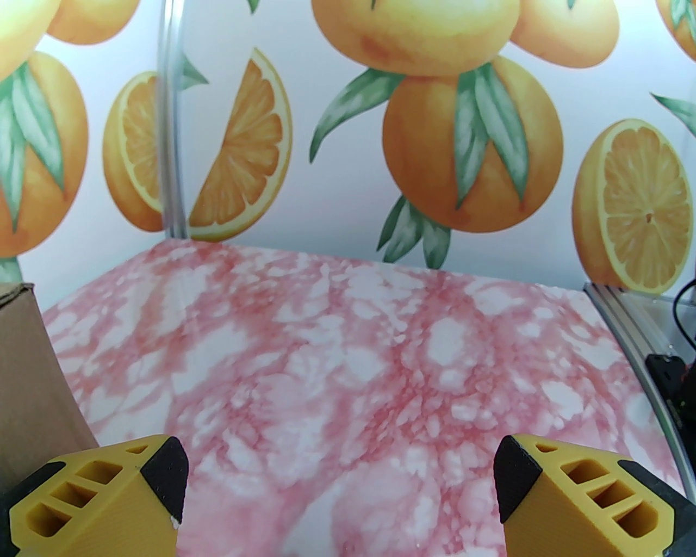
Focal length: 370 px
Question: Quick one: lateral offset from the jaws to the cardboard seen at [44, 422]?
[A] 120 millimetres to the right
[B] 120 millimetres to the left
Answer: B

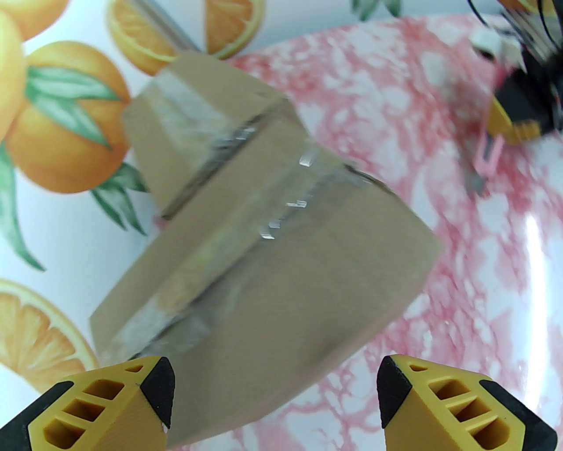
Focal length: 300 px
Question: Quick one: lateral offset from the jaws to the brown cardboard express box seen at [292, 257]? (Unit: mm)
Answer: 17 millimetres to the right.

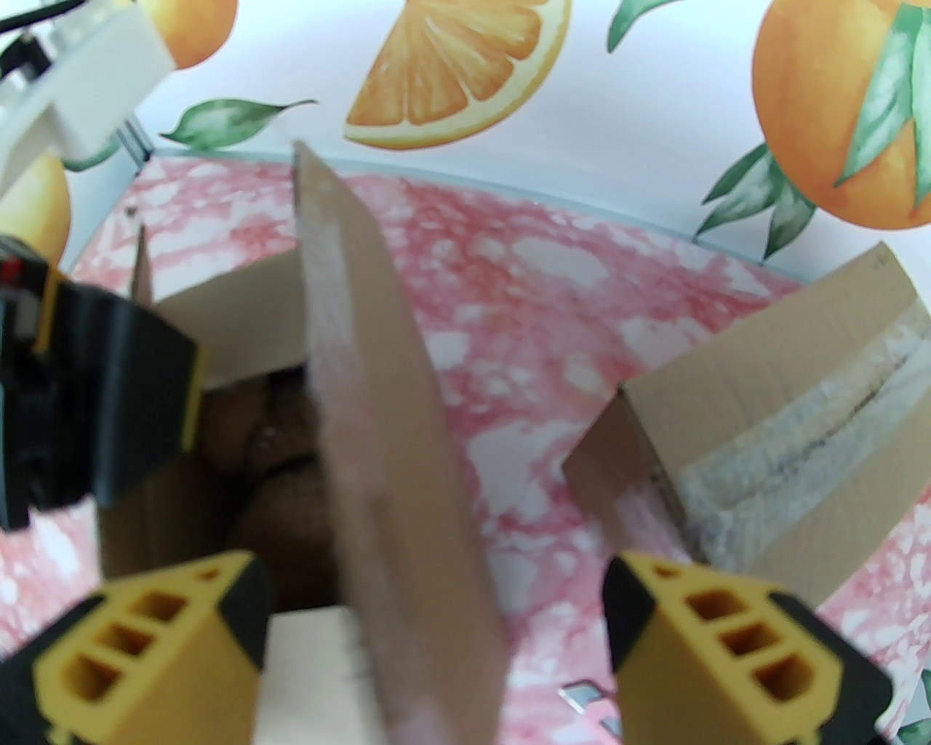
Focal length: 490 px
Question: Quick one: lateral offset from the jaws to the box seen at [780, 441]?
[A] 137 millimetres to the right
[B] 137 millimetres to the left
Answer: A

